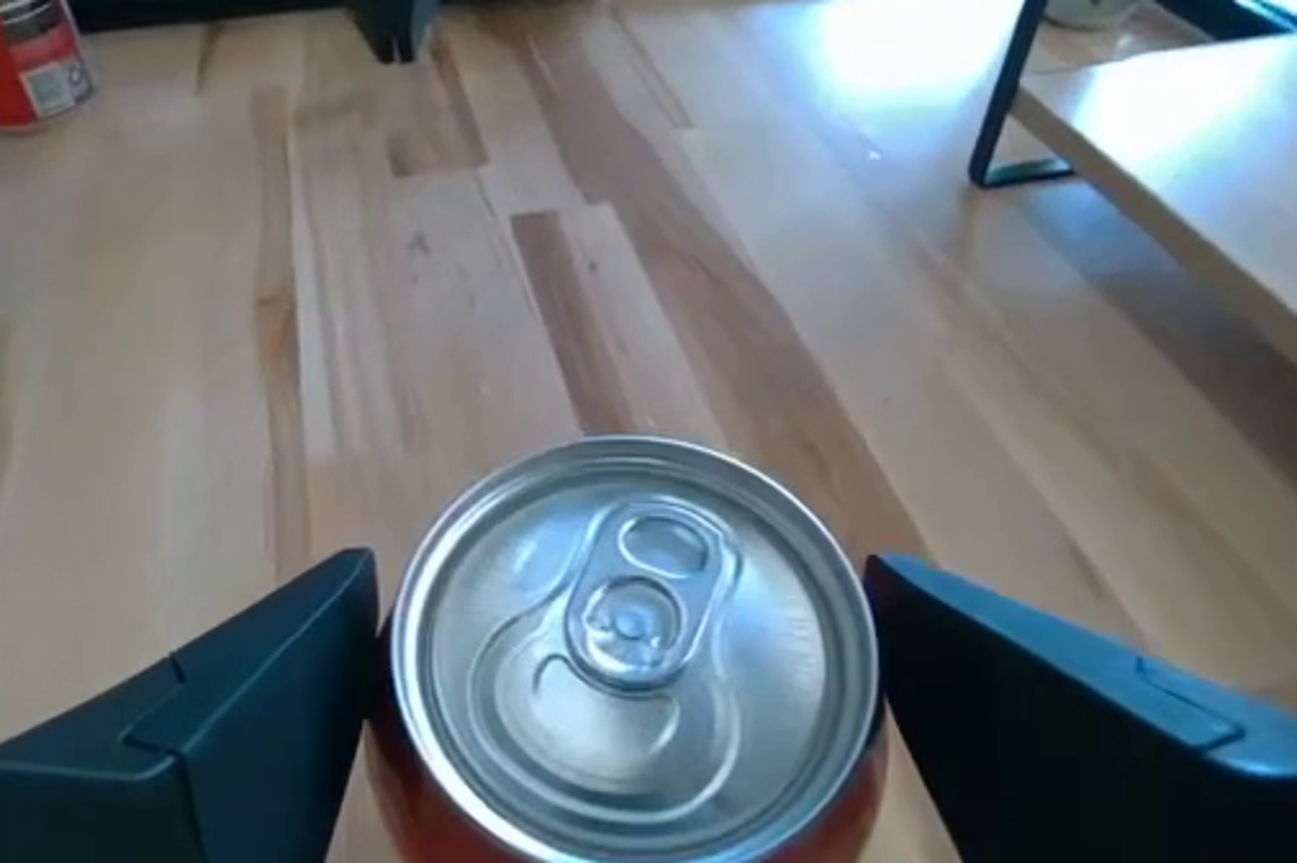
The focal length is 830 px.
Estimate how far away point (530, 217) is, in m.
0.345
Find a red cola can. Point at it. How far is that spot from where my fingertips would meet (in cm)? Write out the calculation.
Where the fingertips would meet: at (644, 587), depth ≈ 10.9 cm
Red cola can: at (625, 748), depth ≈ 8.5 cm
Forward = object depth - fingertip depth = 8.5 - 10.9 = -2.4 cm
Right of the fingertips ≈ -0.4 cm
Down from the fingertips ≈ 1.3 cm
Distance = √(forward² + right² + down²) = √((-2.4)² + (-0.4)² + 1.3²) = 2.8 cm
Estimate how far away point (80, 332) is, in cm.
30.1
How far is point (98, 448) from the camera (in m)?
0.267
